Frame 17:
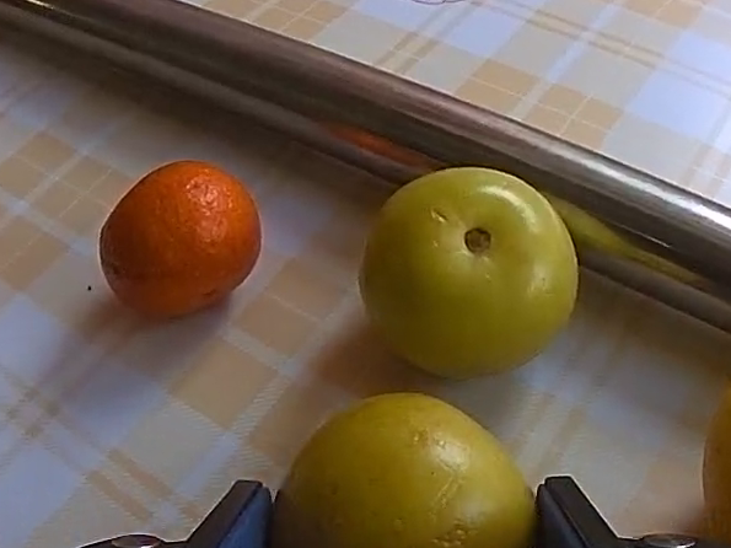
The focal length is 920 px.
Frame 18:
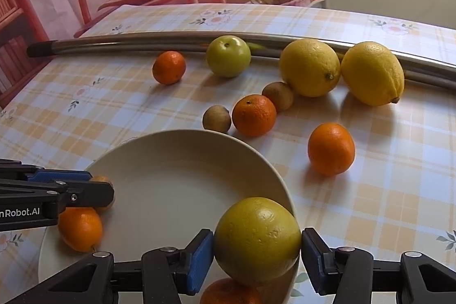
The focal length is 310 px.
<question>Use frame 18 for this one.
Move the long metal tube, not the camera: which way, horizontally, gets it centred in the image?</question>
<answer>left</answer>
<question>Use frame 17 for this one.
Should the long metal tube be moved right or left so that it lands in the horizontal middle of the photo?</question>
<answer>left</answer>
